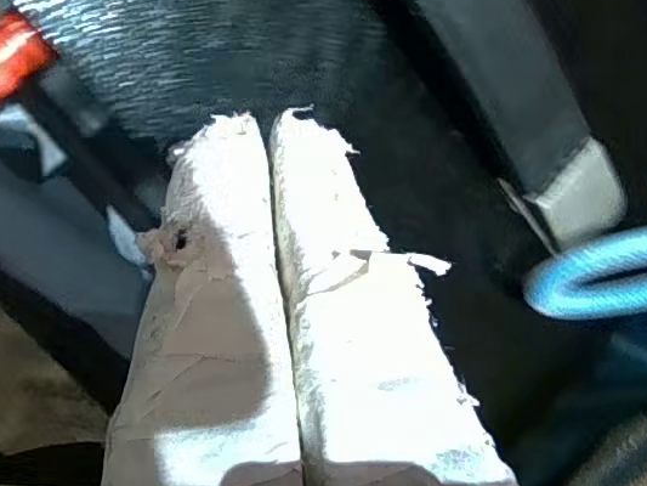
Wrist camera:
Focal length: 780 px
<question>Estimate how far from the lens pixel [645, 92] is.
Options: 5.5cm | 25.3cm | 2.6cm | 11.8cm</question>
<answer>25.3cm</answer>
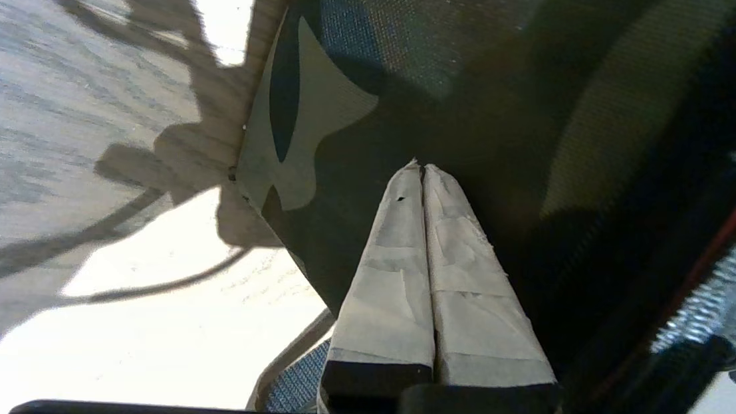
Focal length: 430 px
<question>Estimate how far from the lens pixel [254, 218] is.
Options: 36.5cm | 24.8cm | 53.7cm</question>
<answer>24.8cm</answer>
